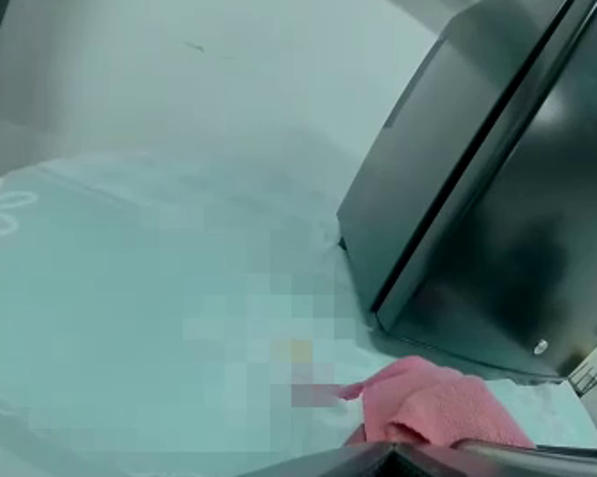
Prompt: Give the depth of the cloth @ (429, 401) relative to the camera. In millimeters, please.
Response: 90

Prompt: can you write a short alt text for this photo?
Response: a robot gripper by a crumpled piece of fabric on a pale surface, with a dark boxy appliance standing behind it.

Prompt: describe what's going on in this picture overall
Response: it's a tilted close-up from a gripper's camera, looking over a pale bluish-green surface with a plain wall behind it. a dark, shiny box that looks like a small fridge stands on the right, and a bunched-up cloth sits near the gripper at the bottom. part of the image is blocky and blurred.

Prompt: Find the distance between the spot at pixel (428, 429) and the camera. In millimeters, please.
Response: 79

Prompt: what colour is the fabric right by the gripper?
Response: pink

